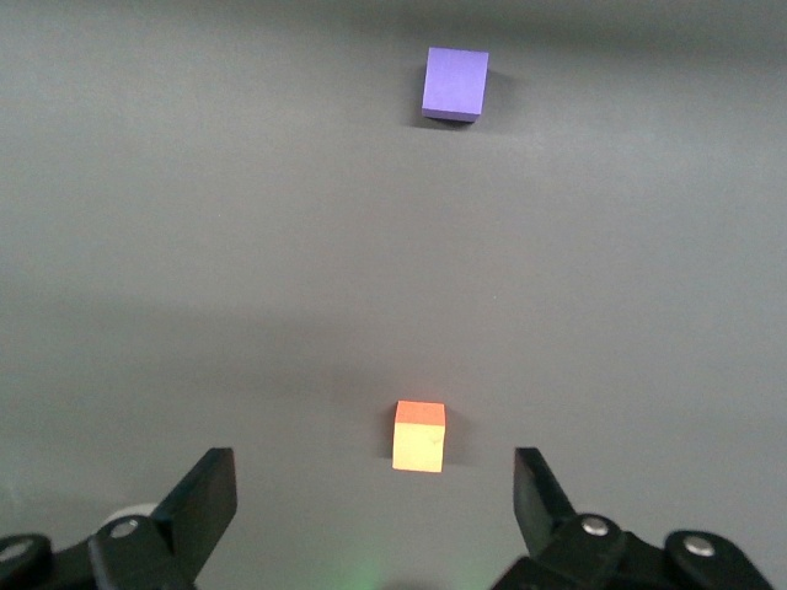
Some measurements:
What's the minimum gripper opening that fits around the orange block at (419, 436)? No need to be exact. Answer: The orange block at (419, 436): about 61mm.
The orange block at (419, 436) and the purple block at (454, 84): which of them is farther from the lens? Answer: The orange block lies farther out.
